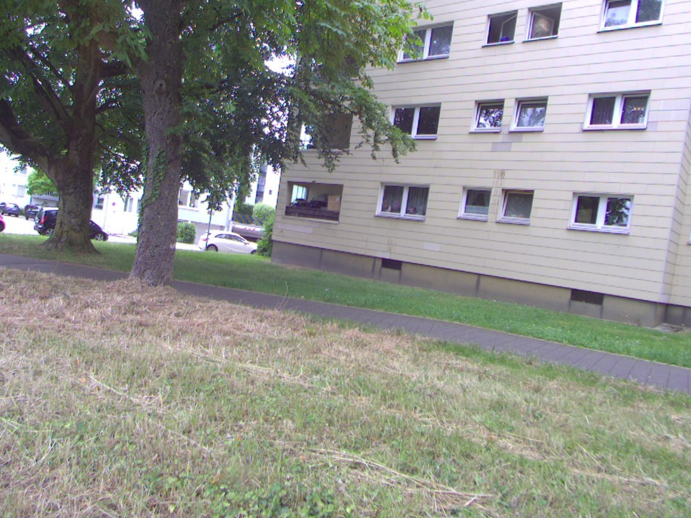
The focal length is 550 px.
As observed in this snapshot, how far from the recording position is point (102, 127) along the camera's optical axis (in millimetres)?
18282

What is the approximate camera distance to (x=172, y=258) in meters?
7.74

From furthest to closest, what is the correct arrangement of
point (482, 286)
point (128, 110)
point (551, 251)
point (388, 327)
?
point (482, 286), point (551, 251), point (128, 110), point (388, 327)

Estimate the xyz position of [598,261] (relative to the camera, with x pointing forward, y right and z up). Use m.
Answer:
(15.54, 6.68, -0.07)

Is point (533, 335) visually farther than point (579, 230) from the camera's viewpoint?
No

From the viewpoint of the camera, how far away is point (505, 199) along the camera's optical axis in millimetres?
17339

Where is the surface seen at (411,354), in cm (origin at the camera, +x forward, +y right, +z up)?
(635, 74, -105)

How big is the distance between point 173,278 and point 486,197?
12.5 meters

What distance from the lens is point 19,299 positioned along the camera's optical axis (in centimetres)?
622

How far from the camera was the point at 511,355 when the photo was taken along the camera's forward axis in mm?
7540

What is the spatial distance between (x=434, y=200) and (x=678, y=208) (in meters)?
6.53

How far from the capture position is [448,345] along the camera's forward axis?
7.63 meters

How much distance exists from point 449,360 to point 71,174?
41.2 ft

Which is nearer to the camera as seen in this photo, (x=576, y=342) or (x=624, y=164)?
(x=576, y=342)

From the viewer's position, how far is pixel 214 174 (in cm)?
1966

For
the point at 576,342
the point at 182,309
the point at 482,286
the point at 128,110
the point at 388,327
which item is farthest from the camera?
the point at 482,286

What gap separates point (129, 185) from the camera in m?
20.7

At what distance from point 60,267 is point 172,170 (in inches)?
235

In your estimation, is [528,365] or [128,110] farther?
[128,110]

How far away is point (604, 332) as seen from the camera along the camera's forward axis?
40.1 ft

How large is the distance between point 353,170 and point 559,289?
26.5ft

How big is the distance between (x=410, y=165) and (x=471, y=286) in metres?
4.47

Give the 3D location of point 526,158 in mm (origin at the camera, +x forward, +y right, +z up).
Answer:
(16724, 5240, 2834)
